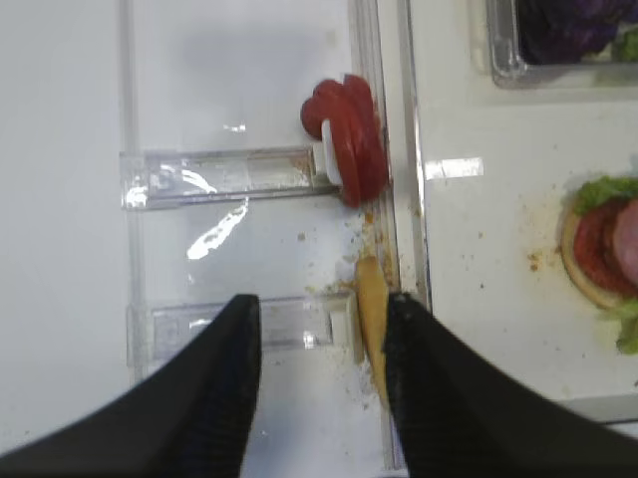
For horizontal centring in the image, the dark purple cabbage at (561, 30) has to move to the left.
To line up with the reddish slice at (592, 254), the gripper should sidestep right.
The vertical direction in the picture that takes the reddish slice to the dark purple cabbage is up.
